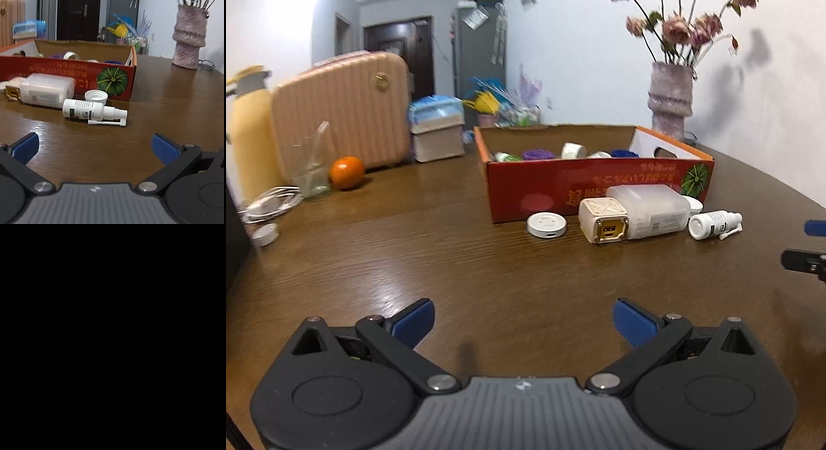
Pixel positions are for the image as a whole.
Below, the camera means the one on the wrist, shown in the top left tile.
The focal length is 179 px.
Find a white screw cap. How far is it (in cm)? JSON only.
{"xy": [96, 96], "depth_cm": 31.3}
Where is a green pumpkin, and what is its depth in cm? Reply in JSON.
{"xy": [112, 81], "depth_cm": 32.6}
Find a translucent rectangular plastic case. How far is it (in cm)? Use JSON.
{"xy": [48, 89], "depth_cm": 28.5}
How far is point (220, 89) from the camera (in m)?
0.44
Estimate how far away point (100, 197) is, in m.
0.05
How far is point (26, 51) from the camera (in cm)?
50.1
